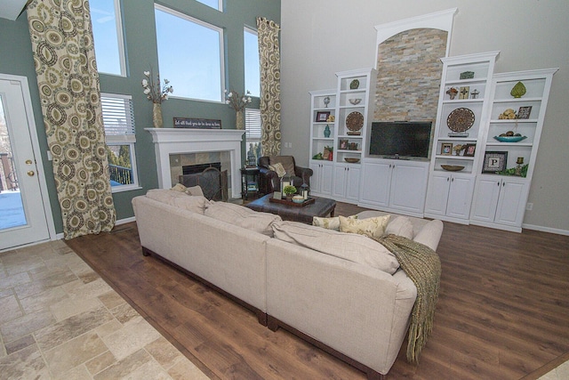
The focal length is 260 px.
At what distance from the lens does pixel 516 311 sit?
2186 mm

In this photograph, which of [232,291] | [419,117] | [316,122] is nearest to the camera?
[232,291]

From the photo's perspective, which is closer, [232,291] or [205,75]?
[232,291]

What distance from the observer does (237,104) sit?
5379mm

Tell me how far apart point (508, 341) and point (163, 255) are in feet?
10.0

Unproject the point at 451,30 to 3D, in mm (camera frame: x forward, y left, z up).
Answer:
(4230, -2707, 2585)

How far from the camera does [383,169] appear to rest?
4.85 m

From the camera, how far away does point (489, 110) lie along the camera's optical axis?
4.02 m

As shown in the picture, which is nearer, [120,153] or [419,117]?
[120,153]

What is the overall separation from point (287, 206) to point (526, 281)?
265 centimetres

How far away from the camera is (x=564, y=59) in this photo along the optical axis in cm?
359

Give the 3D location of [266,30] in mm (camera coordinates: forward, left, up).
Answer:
(5734, 401, 3503)

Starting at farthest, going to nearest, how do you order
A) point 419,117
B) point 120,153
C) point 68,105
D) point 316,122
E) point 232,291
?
point 316,122, point 419,117, point 120,153, point 68,105, point 232,291

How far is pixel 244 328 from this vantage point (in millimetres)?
1957

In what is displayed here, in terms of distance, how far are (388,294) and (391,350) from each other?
0.36m

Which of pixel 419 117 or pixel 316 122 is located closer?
pixel 419 117

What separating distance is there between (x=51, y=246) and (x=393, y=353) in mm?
3982

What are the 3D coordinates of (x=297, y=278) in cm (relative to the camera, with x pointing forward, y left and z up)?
(166, -8, -56)

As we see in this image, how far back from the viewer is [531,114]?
3.83 m

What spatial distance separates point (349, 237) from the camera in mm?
1607

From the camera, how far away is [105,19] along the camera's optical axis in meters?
3.66

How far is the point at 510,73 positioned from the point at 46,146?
633 cm

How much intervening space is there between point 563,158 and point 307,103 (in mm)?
4480
